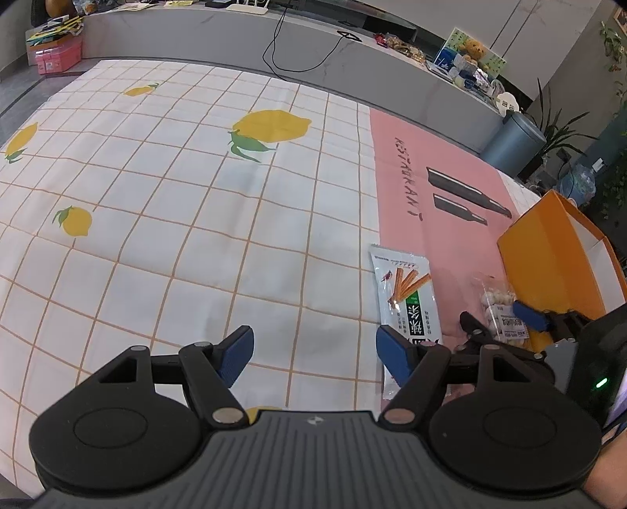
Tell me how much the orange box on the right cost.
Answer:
Can't tell from the photo
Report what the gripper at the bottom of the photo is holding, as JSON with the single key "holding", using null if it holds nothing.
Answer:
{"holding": null}
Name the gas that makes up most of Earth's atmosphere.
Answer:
Nitrogen
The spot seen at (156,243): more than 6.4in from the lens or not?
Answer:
yes
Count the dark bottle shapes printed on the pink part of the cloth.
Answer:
Two
